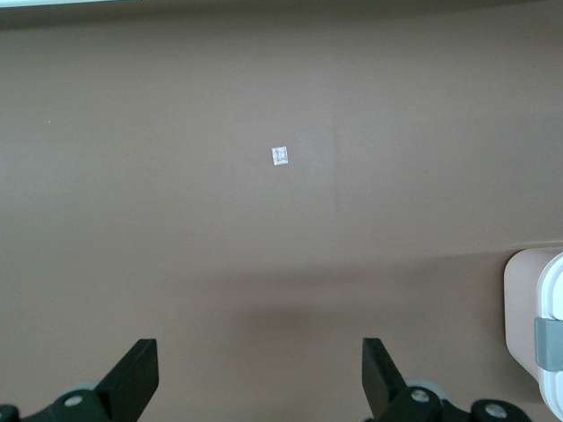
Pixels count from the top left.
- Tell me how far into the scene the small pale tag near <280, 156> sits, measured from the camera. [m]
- About 0.563 metres.
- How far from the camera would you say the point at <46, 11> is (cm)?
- 57.2 centimetres.
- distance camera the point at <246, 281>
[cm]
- Close to 58.2 centimetres.
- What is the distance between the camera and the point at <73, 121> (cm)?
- Looks like 58.1 centimetres.
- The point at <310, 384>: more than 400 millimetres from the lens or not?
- yep
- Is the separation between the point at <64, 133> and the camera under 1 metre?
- yep
